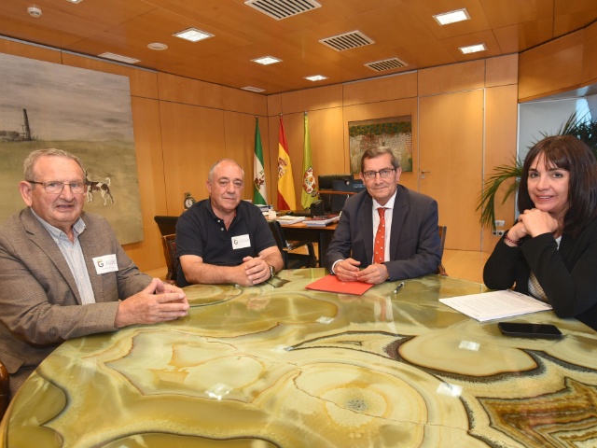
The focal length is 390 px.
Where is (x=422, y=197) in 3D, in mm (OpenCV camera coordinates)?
(710, -153, 2240)

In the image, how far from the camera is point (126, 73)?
18.1 ft

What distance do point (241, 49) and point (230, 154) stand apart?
2466 millimetres

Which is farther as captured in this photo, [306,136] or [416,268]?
[306,136]

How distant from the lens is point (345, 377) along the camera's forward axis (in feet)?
3.04

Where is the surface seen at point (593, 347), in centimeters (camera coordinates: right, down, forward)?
(79, 33, 103)

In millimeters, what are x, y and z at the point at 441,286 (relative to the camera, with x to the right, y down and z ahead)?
(607, 263, 1653)

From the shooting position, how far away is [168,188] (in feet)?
20.1

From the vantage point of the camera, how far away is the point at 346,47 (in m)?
5.07

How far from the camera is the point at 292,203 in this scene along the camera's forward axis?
7570 mm

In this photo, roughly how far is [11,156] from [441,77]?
5.92 m

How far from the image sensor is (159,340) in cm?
122

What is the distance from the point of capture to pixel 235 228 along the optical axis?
97.5 inches

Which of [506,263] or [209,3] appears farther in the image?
[209,3]

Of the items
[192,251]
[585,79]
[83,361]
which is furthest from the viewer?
[585,79]

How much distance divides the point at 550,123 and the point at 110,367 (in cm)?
634

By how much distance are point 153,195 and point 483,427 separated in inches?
230

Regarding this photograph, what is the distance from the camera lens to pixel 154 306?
1340 mm

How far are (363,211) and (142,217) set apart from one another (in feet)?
14.2

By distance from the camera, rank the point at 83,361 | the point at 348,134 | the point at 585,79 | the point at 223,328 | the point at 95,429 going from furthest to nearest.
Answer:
1. the point at 348,134
2. the point at 585,79
3. the point at 223,328
4. the point at 83,361
5. the point at 95,429

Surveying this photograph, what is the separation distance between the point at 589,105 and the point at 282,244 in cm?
478

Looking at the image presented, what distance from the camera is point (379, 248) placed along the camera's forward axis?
2.27 meters

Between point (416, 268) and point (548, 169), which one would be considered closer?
point (548, 169)
